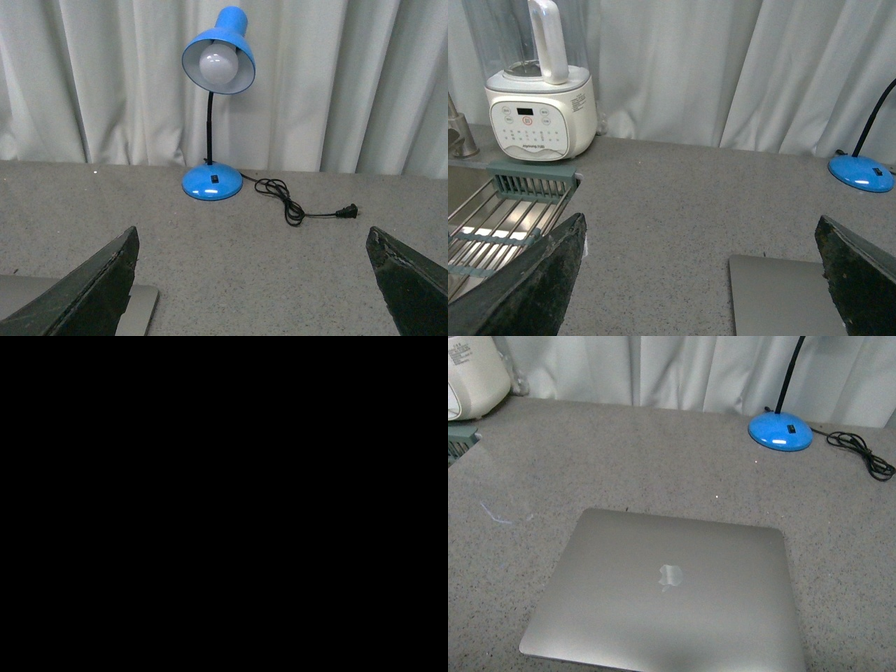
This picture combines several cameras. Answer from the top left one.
quick check: the laptop near (x=136, y=308) or the point at (x=353, y=221) closer to cam?
(A) the point at (x=353, y=221)
(B) the laptop near (x=136, y=308)

(B)

Relative to the camera, is the point at (x=281, y=121) nearer than the point at (x=168, y=31)?
(A) Yes
(B) No

(B)

Is the point at (x=395, y=161) more in the foreground than the point at (x=242, y=77)?
(A) Yes
(B) No

(B)

Please estimate how far the point at (x=242, y=77) lies from the laptop near (x=136, y=308).
(A) 37 cm
(B) 60 cm

(A)

When you look at this picture and think about how far things are from the camera, which would you say is nearer, the point at (x=164, y=237) or the point at (x=119, y=316)?
(A) the point at (x=119, y=316)
(B) the point at (x=164, y=237)

(A)

